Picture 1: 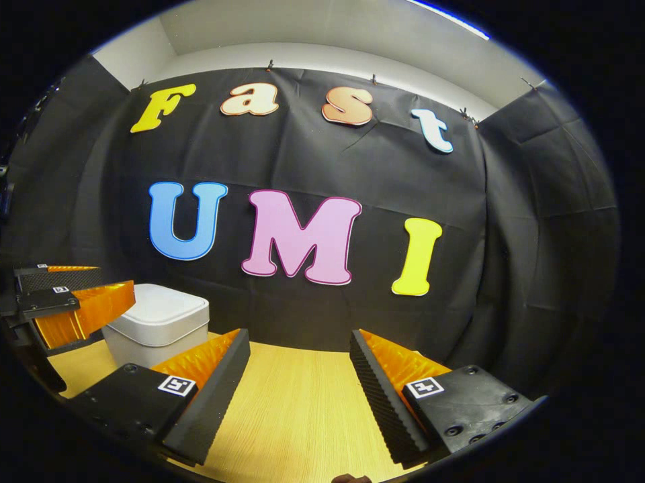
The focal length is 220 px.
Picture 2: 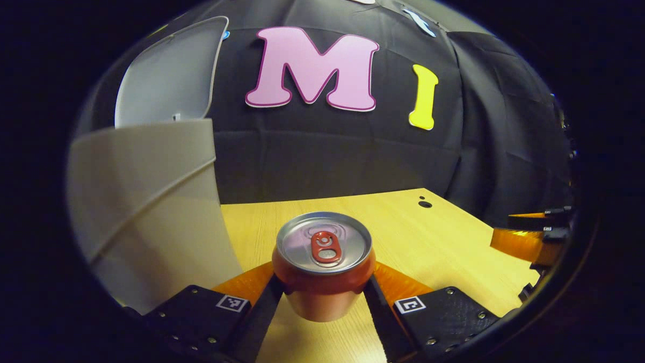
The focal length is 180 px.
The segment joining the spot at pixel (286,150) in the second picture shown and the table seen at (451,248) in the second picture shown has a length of 0.535 m.
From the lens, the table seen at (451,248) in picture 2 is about 0.316 m away.
